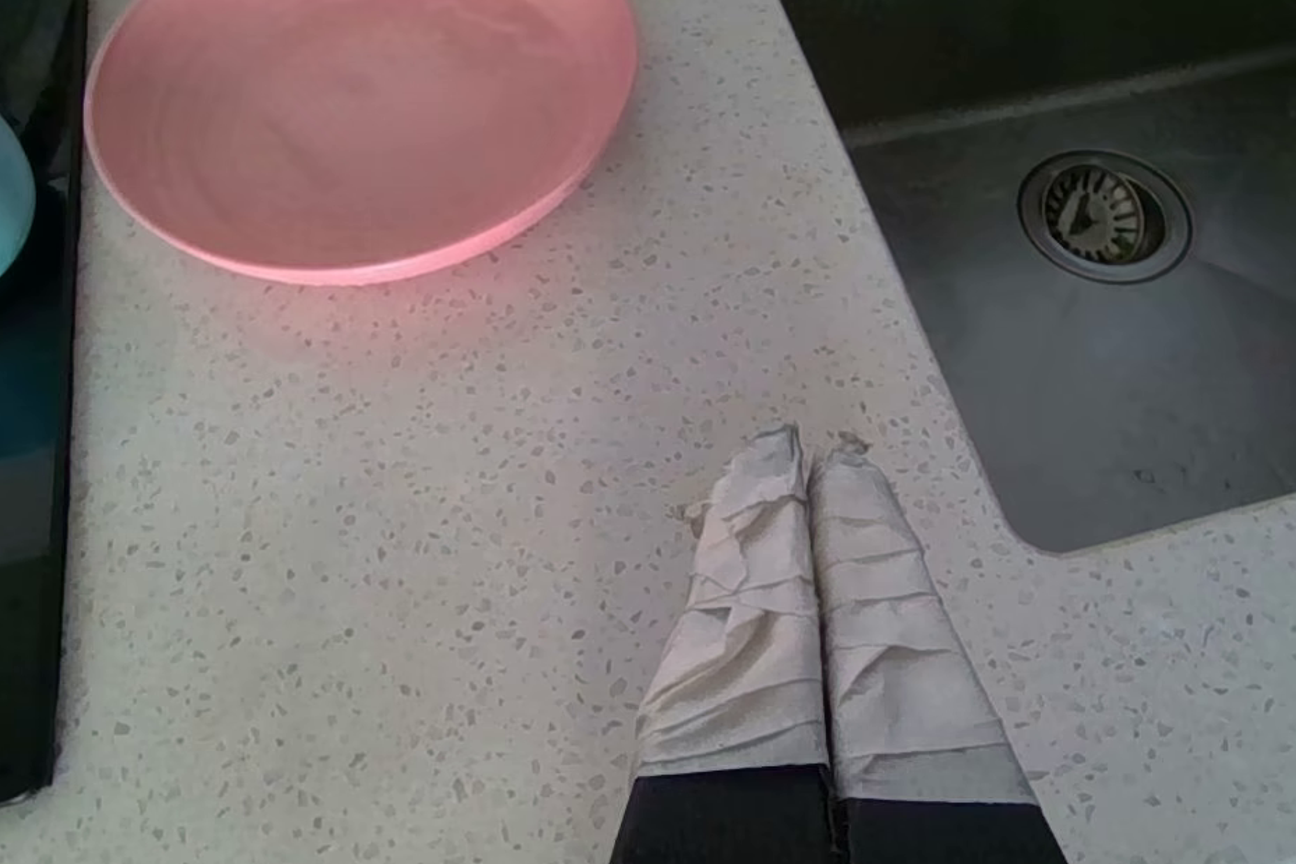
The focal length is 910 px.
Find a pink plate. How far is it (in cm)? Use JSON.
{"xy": [343, 136], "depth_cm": 35.9}
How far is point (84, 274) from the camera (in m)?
0.33
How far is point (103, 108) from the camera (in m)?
0.33
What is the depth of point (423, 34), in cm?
38.2
